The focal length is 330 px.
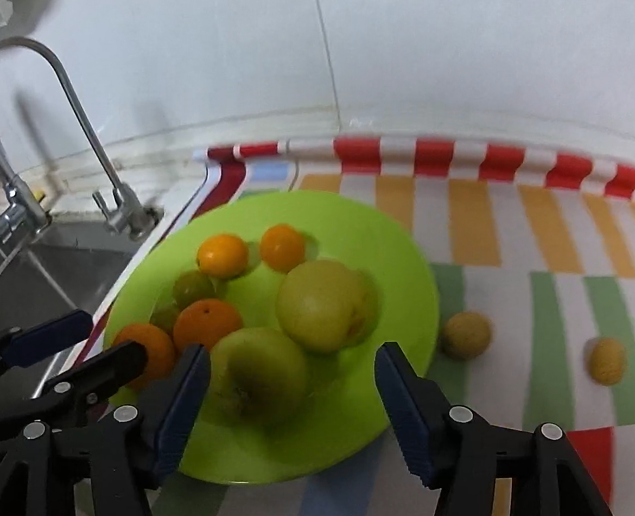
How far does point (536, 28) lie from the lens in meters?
0.184

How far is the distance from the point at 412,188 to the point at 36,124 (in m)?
0.580

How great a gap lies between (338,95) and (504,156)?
0.531ft

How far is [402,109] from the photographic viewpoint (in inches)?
11.06

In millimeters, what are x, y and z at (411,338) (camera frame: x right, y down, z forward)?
(51, 43, 170)

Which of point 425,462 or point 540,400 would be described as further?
point 540,400

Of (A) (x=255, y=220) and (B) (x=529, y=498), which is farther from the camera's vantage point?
(A) (x=255, y=220)

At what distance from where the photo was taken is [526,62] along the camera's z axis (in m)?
0.210

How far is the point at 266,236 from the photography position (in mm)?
225

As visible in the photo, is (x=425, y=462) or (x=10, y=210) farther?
(x=10, y=210)

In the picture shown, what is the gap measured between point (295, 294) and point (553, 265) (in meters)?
0.191

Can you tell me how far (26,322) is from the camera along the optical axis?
27.9 centimetres

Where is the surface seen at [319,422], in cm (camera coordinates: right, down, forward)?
(0.2, 8.0, 14.9)

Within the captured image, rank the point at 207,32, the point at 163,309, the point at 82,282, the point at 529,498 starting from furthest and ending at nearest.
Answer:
the point at 82,282, the point at 207,32, the point at 163,309, the point at 529,498

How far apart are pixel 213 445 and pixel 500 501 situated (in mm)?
148

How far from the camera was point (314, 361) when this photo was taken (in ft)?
0.592

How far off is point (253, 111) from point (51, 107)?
0.343m

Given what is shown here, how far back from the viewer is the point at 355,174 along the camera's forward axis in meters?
0.317

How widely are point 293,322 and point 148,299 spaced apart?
125 mm

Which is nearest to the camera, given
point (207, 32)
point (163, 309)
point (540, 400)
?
point (540, 400)

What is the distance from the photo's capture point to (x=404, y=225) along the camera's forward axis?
0.844 ft

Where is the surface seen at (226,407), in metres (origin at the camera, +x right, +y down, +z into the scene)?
(-0.041, 0.069, 0.138)

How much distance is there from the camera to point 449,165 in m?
0.284
